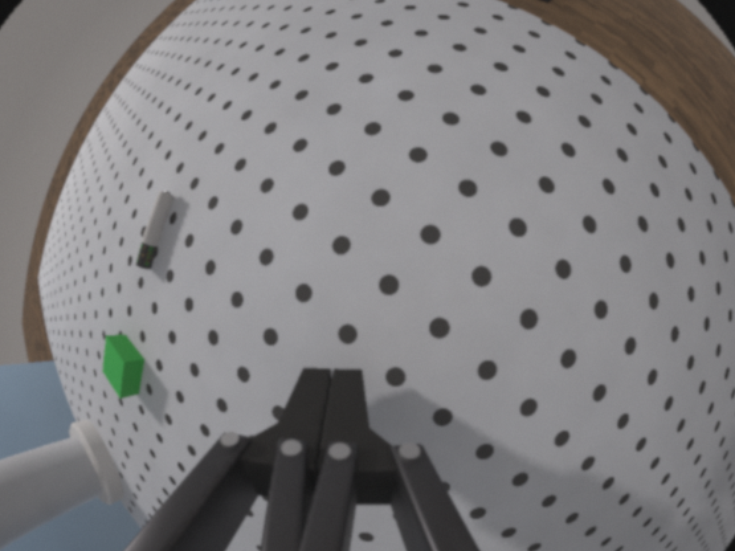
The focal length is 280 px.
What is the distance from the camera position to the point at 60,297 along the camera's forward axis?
173 mm

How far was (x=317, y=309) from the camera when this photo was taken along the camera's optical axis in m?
0.102

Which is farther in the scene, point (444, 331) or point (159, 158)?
point (159, 158)

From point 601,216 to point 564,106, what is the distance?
2.11 inches

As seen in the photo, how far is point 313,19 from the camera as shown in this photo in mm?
125

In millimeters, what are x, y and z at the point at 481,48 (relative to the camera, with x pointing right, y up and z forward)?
(57, 115, 99)

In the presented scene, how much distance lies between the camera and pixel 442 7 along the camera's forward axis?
106 mm

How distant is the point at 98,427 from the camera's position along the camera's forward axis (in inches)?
5.44

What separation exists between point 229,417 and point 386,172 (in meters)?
0.127

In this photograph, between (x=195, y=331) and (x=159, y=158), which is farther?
(x=159, y=158)

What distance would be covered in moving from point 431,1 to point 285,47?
0.094m

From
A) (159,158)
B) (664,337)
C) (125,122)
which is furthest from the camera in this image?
(125,122)

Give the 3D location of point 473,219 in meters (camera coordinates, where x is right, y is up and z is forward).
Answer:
(0.038, 0.020, 0.093)

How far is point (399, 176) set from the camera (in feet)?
0.329

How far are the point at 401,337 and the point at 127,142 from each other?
26.6cm

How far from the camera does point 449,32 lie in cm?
10.3

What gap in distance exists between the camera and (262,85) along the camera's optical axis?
0.123 m

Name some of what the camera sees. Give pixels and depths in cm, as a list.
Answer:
- battery [154, 229]: 11.9 cm
- block [122, 366]: 10.8 cm
